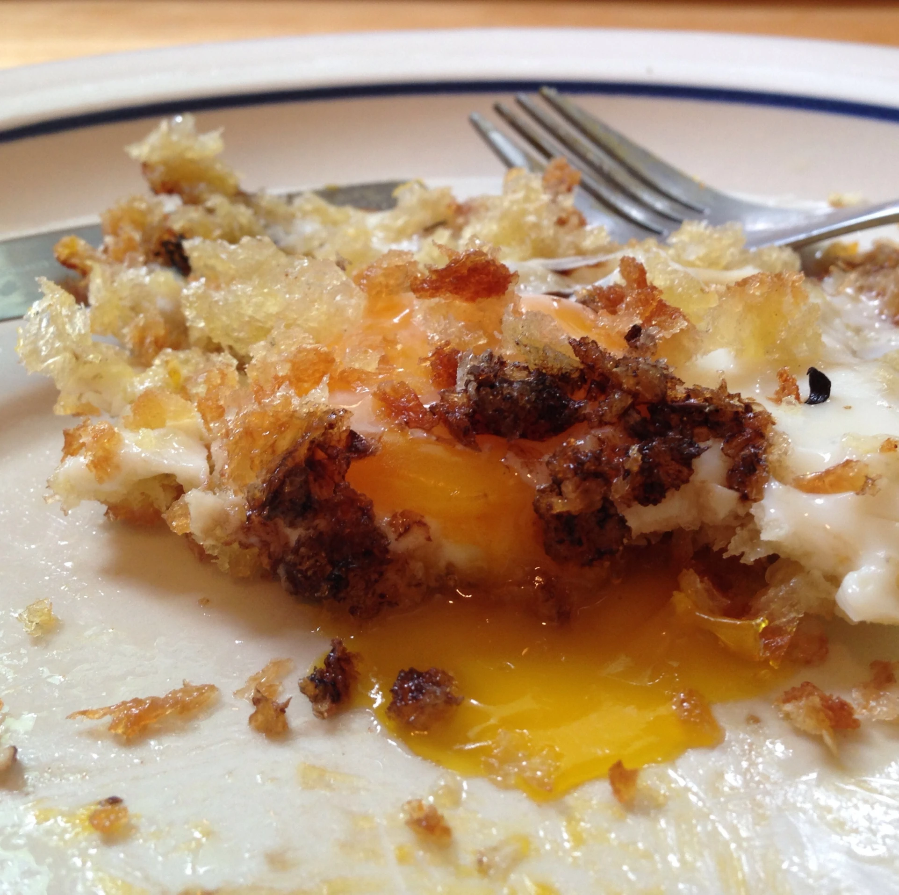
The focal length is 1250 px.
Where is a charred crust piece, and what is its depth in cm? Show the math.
Pixel: (638, 449)
Opposite edges: (537, 512), (737, 395)
Size in pixels = sqrt((737 - 537)^2 + (512 - 395)^2) = 232 px
True size ≈ 2.7 cm
Distance from the camera = focal length * true size / size in pixels = 1250 * 2.7 / 232 = 14.5 cm
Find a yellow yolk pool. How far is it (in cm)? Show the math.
Pixel: (558, 683)
Opposite edges: (361, 683), (785, 676)
Size in pixels = sqrt((785 - 361)^2 + (683 - 676)^2) = 424 px
True size ≈ 4.9 cm
Distance from the camera = focal length * true size / size in pixels = 1250 * 4.9 / 424 = 14.4 cm
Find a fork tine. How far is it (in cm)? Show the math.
Pixel: (634, 155)
Opposite edges: (540, 91), (709, 206)
Size in pixels = sqrt((709 - 540)^2 + (206 - 91)^2) = 204 px
True size ≈ 3.6 cm
Distance from the camera = focal length * true size / size in pixels = 1250 * 3.6 / 204 = 22.1 cm
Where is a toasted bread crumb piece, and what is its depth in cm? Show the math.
Pixel: (151, 709)
Opposite edges: (67, 716), (218, 691)
Size in pixels = sqrt((218 - 67)^2 + (716 - 691)^2) = 153 px
True size ≈ 1.7 cm
Distance from the camera = focal length * true size / size in pixels = 1250 * 1.7 / 153 = 13.9 cm
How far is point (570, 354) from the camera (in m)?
0.153
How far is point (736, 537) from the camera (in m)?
0.149
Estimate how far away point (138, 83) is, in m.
0.233
